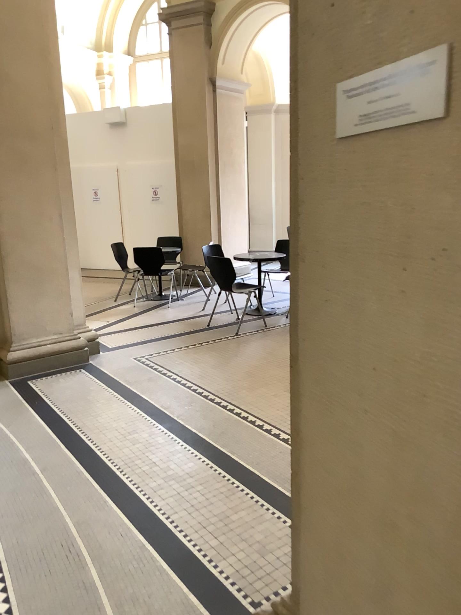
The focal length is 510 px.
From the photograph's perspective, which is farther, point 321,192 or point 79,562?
point 79,562

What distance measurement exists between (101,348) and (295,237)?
13.6 ft

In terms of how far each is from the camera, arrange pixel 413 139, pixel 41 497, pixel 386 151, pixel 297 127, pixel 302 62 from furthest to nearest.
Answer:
pixel 41 497 > pixel 297 127 > pixel 302 62 > pixel 386 151 > pixel 413 139

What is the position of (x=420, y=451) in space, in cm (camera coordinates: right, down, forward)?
(27, 21, 74)

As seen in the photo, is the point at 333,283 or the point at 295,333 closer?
the point at 333,283

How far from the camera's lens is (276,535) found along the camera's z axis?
221cm

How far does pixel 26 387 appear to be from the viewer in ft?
13.4

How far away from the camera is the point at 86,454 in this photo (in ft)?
9.69

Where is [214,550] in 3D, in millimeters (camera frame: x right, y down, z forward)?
(-74, 1022, 2129)

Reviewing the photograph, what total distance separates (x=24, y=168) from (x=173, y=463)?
276 centimetres

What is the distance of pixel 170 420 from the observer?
3395mm

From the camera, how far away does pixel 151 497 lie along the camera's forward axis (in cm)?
251

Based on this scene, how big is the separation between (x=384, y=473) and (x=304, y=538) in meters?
0.44

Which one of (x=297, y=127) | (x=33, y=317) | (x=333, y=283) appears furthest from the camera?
(x=33, y=317)

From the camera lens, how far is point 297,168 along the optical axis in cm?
111

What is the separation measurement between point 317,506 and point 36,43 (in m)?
4.29

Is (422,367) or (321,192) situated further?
(321,192)

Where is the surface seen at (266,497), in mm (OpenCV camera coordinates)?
(171, 934, 2484)

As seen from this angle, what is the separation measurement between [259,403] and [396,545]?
281cm

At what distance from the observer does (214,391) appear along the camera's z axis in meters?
3.87

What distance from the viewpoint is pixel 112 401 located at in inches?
147

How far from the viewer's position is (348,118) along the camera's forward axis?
0.81m

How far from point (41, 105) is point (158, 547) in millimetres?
3557
